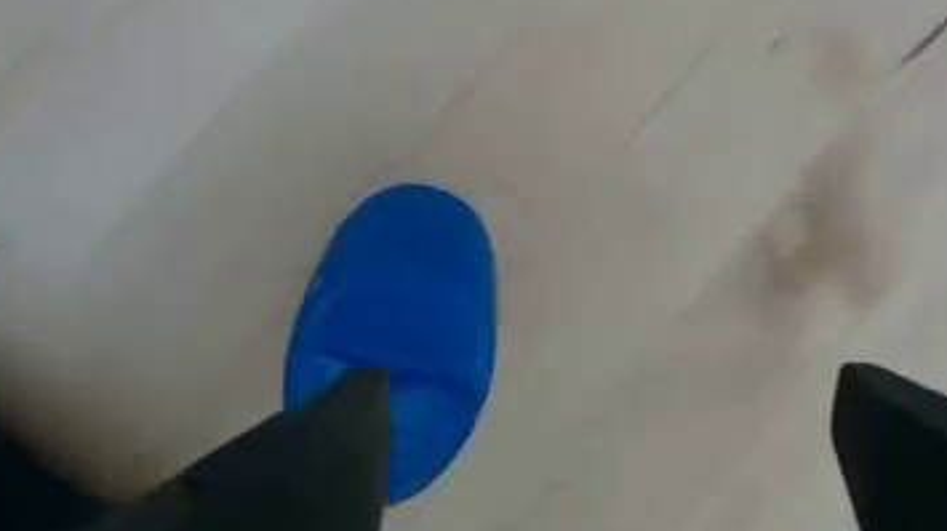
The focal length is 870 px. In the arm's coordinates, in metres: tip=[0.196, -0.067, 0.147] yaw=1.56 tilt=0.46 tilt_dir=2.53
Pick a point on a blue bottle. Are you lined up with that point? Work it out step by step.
Blue bottle: pixel (398, 329)
Spot straight below the gripper: (477, 358)
Offset right in the image ~ -0.016 m
Offset up in the image ~ 0.007 m
Image right, in the arm's axes = (cos(yaw), sin(yaw)) = (cos(1.56), sin(1.56)) = (0.011, 1.000)
Image up, in the arm's axes = (-sin(yaw), cos(yaw)) = (-1.000, 0.011)
Move = offset right * image right + offset up * image up = -0.016 * (0.011, 1.000) + 0.007 * (-1.000, 0.011) = (-0.007, -0.016) m
Target = tip + move = (0.196, -0.067) + (-0.007, -0.016) = (0.189, -0.083) m
Distance to move = sqrt((-0.007)**2 + (-0.016)**2) = 0.017 m
Lined up (within 0.02 m)? 0.017 < 0.02, so yes
